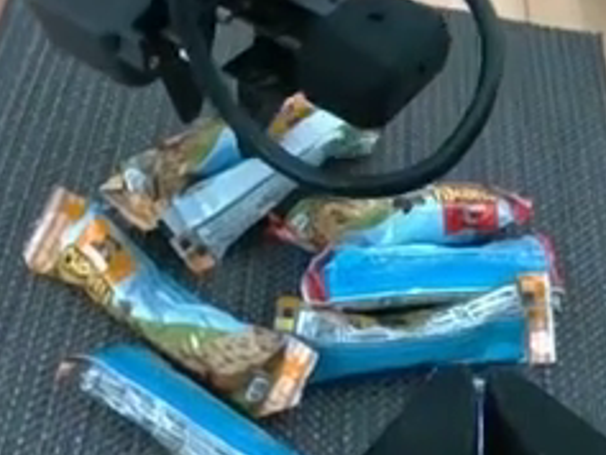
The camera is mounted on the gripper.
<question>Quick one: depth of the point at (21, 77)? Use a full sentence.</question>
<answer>The picture puts the point at (21, 77) at a depth of 445 millimeters.</answer>
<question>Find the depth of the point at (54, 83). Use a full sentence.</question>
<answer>In camera coordinates, the point at (54, 83) has a depth of 447 millimeters.</answer>
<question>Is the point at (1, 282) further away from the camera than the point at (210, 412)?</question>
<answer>yes</answer>
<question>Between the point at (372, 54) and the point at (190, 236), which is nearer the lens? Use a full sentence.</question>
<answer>Of the point at (190, 236) and the point at (372, 54), the camera is closer to the point at (372, 54).</answer>
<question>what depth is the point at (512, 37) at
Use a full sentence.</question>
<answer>The estimated depth of the point at (512, 37) from the camera is 514 millimeters.</answer>
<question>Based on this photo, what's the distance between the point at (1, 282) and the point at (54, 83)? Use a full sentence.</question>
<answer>The actual distance between the point at (1, 282) and the point at (54, 83) is close to 122 millimeters.</answer>
